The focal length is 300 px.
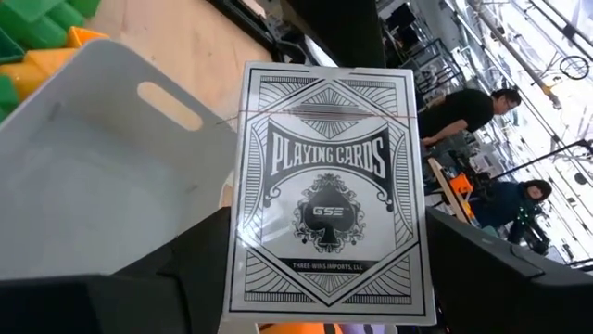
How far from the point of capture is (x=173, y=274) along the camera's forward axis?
61mm

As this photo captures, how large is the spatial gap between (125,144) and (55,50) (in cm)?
8.4

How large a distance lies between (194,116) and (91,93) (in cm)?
7.8

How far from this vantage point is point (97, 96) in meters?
0.232

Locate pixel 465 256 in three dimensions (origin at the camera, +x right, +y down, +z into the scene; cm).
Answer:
(4.4, 2.3, 7.8)

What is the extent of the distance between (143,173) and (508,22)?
5289mm

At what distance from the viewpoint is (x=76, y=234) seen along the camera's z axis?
0.205 metres

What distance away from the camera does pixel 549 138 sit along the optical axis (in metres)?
3.708

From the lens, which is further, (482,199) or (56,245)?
(482,199)

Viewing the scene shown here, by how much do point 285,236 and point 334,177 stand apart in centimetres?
2.5

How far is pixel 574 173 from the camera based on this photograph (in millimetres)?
3546

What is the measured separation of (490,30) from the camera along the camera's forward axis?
4.272 metres

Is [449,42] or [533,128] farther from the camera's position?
[449,42]

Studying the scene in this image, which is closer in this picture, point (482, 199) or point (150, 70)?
point (150, 70)

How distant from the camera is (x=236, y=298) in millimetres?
87

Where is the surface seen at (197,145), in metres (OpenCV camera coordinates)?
(-0.096, -0.022, 0.287)

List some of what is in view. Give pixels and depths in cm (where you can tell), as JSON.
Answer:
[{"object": "empty clear bin", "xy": [102, 175]}, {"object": "black-and-white playing-card pack", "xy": [329, 194], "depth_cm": 9.7}]

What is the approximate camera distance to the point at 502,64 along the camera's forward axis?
13.711 ft
